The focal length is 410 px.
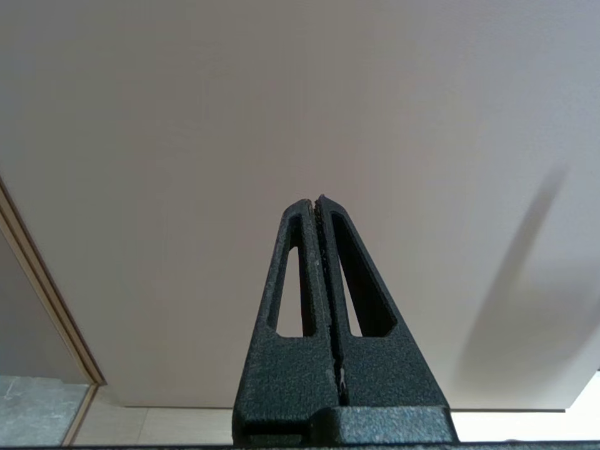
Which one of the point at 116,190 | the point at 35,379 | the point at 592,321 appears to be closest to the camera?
the point at 116,190

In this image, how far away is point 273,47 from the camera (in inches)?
17.53

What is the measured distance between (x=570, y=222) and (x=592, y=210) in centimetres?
2.9

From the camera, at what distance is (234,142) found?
50.8 cm

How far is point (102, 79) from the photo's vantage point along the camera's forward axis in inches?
18.23

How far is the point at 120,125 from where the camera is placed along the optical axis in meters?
0.49

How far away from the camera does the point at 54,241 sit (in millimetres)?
602

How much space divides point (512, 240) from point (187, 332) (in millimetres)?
547

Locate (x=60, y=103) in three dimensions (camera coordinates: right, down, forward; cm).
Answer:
(-28.9, -14.7, 48.0)

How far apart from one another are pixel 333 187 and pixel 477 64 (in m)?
0.21

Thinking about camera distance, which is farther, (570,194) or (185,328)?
(185,328)

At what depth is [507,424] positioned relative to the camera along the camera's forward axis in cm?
85.0

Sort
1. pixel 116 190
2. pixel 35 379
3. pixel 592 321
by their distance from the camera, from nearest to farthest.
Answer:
pixel 116 190 < pixel 592 321 < pixel 35 379

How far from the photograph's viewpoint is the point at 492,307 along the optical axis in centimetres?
68.1

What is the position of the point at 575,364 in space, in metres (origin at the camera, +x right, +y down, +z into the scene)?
(0.505, 0.257, 0.772)

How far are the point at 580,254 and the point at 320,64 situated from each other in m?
0.47

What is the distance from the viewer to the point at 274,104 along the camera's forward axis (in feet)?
1.58

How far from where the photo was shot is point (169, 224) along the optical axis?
58.2cm

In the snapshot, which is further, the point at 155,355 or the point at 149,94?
the point at 155,355

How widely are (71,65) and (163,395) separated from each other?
66.9 centimetres

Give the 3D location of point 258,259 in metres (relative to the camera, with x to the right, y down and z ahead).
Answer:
(-0.063, 0.052, 0.618)

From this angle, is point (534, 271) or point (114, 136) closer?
point (114, 136)

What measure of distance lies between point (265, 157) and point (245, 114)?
0.195ft
